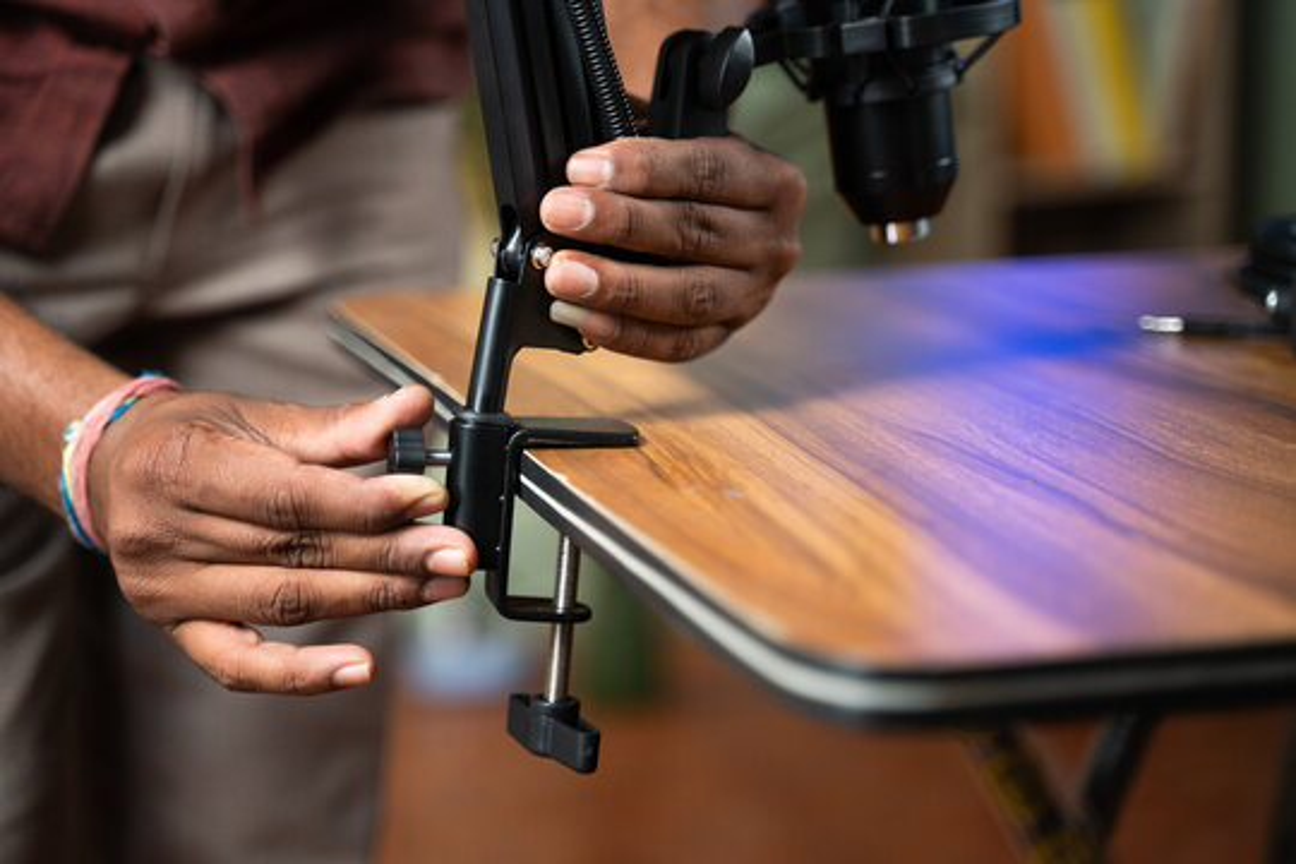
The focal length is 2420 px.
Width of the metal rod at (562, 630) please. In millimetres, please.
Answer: 7 mm
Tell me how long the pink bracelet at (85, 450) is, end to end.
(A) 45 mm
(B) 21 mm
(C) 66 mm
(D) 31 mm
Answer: C
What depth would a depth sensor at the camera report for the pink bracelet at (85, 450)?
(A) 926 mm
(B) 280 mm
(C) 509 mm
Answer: A
